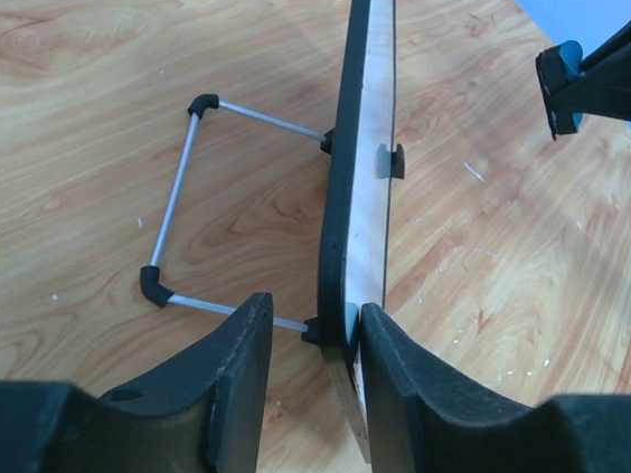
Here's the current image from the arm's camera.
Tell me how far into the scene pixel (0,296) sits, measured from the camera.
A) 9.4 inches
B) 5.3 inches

A

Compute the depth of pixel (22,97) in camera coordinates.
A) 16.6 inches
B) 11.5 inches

B

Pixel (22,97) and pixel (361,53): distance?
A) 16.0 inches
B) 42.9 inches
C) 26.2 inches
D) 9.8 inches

D

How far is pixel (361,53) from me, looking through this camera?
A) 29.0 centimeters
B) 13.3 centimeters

B

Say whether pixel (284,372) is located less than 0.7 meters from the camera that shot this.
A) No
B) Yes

B

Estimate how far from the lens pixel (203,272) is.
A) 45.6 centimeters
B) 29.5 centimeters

B

